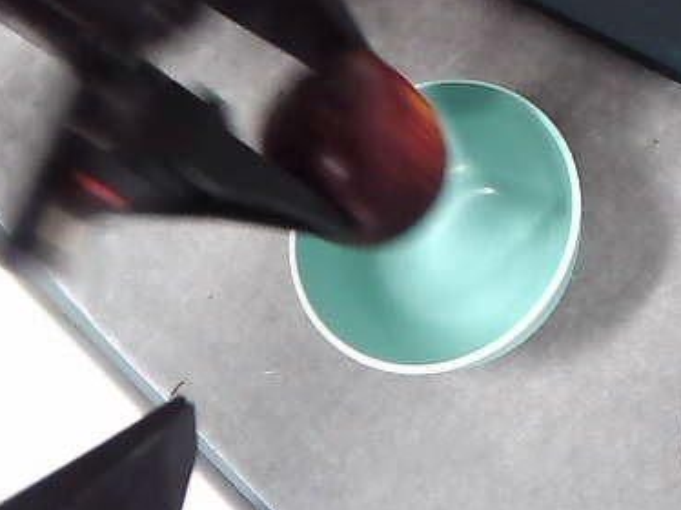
Let me check the distance from point (0, 221) to point (294, 294).
A. 34.9 inches B. 8.0 inches C. 16.7 inches
Answer: B
Let me check the distance from point (634, 294) to point (235, 346).
A. 24.9 inches B. 13.6 inches C. 4.0 inches D. 7.4 inches
Answer: D
Let me check the distance from point (616, 265) to point (485, 397).
A. 3.1 inches B. 4.8 inches C. 12.1 inches D. 7.7 inches
Answer: A
